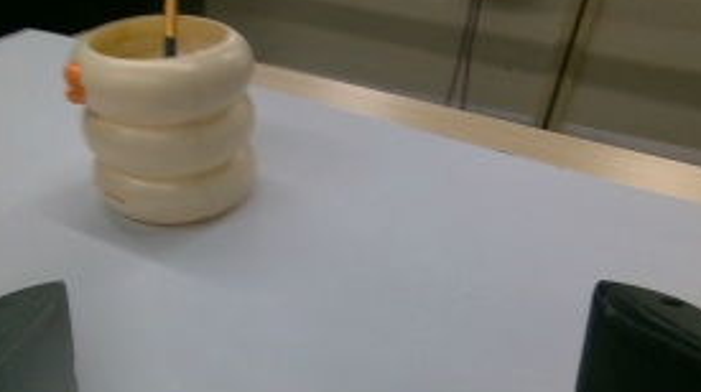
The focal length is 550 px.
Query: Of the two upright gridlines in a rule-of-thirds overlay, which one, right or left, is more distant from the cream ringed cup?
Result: right
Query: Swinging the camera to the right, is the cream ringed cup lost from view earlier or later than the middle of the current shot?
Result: earlier
